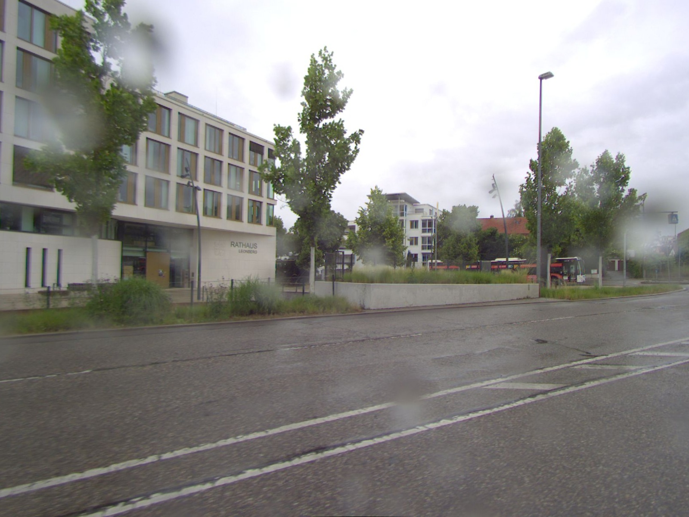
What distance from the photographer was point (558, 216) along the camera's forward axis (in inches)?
786

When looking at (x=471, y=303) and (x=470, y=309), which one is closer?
(x=470, y=309)

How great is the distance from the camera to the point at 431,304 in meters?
14.0

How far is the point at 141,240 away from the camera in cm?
4253

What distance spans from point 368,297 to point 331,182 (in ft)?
11.6

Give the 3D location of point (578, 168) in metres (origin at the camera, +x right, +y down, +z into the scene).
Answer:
(14.70, -5.40, 26.04)

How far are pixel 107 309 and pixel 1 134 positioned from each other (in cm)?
2795

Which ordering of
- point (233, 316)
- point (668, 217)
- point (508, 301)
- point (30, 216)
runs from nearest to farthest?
point (233, 316)
point (508, 301)
point (30, 216)
point (668, 217)

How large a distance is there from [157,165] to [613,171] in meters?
36.7

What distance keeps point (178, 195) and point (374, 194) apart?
21973mm

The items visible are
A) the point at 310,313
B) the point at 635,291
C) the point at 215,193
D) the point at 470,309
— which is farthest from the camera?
the point at 215,193

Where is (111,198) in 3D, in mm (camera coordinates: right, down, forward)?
(-5436, -1337, 10144)

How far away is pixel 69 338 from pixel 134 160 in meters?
32.4

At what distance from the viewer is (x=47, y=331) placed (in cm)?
830

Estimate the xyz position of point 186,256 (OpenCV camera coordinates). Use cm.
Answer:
(-1702, -15, 4653)

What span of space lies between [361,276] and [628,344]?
7.78 meters

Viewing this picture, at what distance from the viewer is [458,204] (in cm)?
6350

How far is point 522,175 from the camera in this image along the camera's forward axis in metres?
21.2

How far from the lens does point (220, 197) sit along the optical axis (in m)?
46.2

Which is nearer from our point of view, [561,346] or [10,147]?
[561,346]

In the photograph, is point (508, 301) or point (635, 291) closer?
point (508, 301)

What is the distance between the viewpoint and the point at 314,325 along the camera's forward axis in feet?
31.9

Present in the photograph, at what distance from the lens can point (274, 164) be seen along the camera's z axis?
41.7 ft
